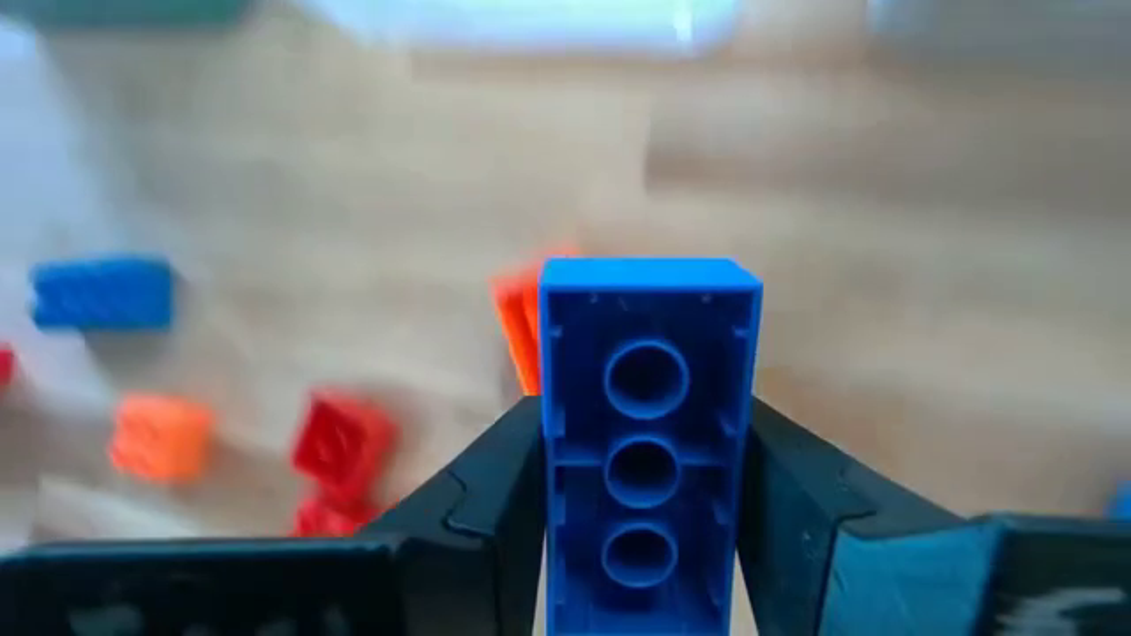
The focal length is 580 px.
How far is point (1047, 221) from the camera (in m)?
0.19
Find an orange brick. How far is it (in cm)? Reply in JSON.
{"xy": [163, 431], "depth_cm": 26.1}
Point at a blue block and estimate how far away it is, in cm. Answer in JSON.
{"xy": [649, 318], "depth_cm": 8.5}
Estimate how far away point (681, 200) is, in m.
0.22
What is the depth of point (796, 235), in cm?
21.1
